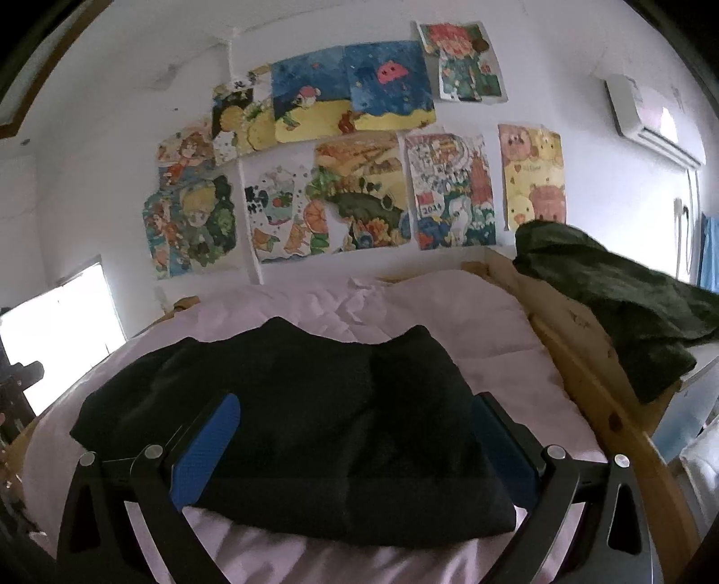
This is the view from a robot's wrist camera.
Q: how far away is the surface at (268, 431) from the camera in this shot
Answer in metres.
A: 0.18 m
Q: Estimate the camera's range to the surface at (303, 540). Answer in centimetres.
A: 17 cm
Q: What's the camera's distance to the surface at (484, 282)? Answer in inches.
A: 22 in
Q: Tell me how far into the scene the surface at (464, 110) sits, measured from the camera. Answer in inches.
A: 25 in
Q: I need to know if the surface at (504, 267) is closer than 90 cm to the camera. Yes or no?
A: Yes
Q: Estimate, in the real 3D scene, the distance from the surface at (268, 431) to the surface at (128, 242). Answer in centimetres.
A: 132 cm
